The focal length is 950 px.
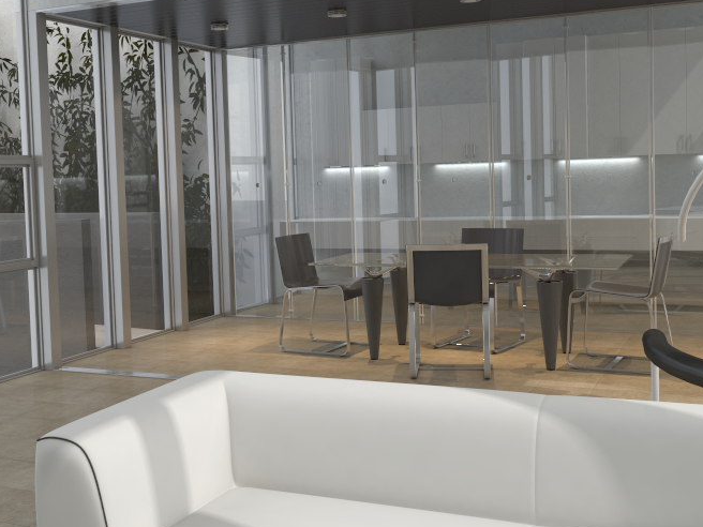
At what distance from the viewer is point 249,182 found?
940cm

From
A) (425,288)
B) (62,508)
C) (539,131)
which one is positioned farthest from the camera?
(539,131)

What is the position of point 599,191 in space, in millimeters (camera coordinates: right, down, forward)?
(2080, -613, 8138)

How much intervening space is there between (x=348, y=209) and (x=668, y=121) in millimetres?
2916

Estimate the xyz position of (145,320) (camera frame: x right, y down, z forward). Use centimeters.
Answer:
(-184, 51, 840)

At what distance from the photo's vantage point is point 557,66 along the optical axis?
26.7 feet

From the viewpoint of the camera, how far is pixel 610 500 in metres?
2.78

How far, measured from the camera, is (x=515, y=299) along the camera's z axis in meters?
8.52

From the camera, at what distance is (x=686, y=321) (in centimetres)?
800

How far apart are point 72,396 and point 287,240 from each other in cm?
230

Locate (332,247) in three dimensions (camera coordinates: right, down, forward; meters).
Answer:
(-0.18, -0.15, 9.14)

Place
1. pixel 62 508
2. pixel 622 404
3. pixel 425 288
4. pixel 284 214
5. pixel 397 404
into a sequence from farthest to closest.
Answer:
pixel 284 214 → pixel 425 288 → pixel 397 404 → pixel 622 404 → pixel 62 508

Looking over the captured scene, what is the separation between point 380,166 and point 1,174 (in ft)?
11.6

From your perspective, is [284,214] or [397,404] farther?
[284,214]

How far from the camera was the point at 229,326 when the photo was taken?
9.00m

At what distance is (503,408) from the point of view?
296 cm

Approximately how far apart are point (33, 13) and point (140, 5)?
31.8 inches

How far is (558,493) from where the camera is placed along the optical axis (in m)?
2.84

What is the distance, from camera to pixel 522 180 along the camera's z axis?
8385 mm

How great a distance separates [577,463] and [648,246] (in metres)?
5.60

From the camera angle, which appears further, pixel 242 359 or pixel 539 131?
pixel 539 131

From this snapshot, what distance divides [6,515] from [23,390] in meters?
2.53

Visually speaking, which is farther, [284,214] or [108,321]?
[284,214]
